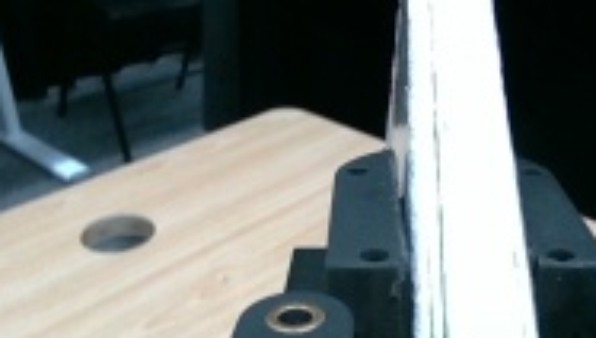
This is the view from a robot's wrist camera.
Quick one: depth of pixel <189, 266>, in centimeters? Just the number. 46.0
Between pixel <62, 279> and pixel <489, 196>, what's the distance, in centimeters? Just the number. 40.9
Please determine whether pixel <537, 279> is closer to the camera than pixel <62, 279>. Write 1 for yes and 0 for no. 1
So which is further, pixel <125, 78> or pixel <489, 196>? pixel <125, 78>
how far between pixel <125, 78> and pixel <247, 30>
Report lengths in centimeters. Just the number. 115.7
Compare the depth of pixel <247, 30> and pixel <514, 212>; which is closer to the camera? pixel <514, 212>
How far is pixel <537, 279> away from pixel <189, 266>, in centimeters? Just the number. 39.6
